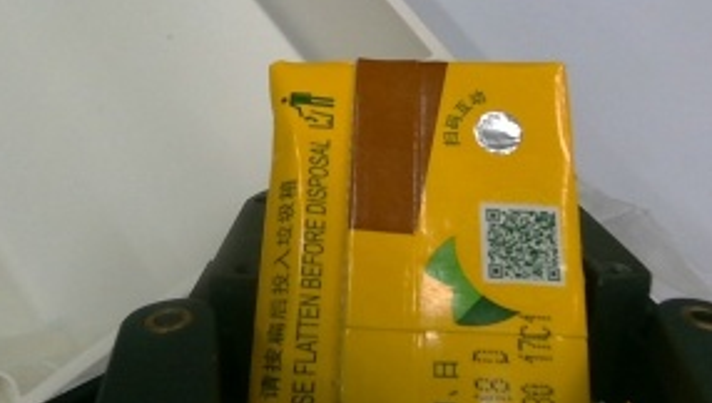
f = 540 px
the tray at (73, 100) distance to camera (inches)	10.6
depth at the yellow drink carton at (426, 287) (inches)	2.9
pixel (708, 202) z-depth (inches)	10.1
pixel (272, 269) camera depth (inches)	3.1
pixel (479, 250) camera depth (inches)	3.0
pixel (611, 11) camera distance (inches)	11.1
pixel (327, 6) camera range (inches)	9.8
pixel (312, 272) z distance from camera (inches)	3.0
